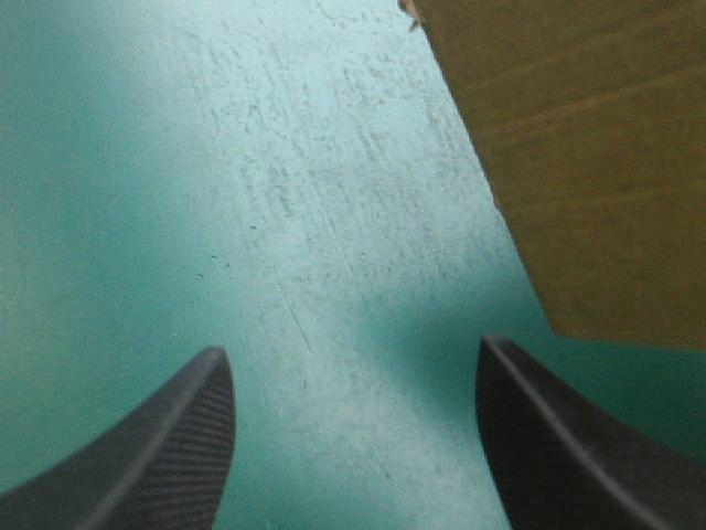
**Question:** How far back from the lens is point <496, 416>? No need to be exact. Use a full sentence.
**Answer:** Point <496, 416> is at a depth of 106 mm.

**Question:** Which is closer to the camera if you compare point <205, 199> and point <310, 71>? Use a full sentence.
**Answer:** Of point <205, 199> and point <310, 71>, the shallower in depth is point <205, 199>.

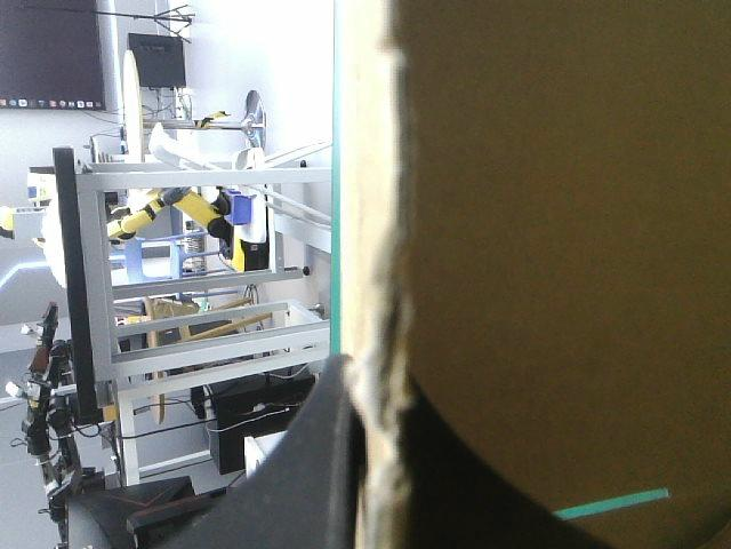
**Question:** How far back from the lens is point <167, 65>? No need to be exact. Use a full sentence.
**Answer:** Point <167, 65> is at a depth of 4276 mm.

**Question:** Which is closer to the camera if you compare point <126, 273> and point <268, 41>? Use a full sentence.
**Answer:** Of point <126, 273> and point <268, 41>, the shallower in depth is point <268, 41>.

